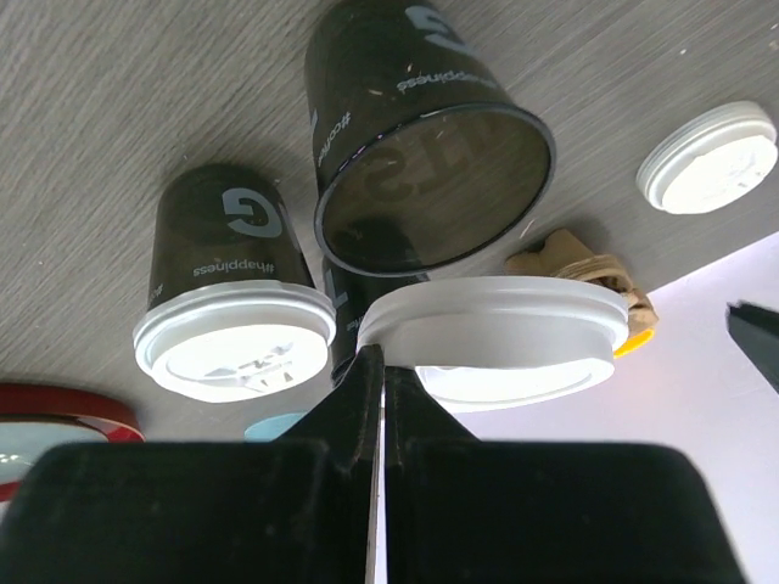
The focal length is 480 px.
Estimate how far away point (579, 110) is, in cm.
28.6
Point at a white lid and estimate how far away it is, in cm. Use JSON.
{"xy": [718, 157], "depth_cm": 32.5}
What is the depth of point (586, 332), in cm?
12.6
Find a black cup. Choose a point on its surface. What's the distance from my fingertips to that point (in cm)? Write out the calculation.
Where the fingertips would meet: pixel (382, 349), depth ≈ 14.9 cm
Black cup: pixel (426, 149), depth ≈ 21.5 cm
Forward = object depth − fingertip depth = 21.5 − 14.9 = 6.6 cm
Right of the fingertips ≈ 1.9 cm
Down from the fingertips ≈ -8.2 cm
Distance = √(forward² + right² + down²) = √(6.6² + 1.9² + (-8.2)²) = 10.7 cm
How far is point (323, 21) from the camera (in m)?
0.194
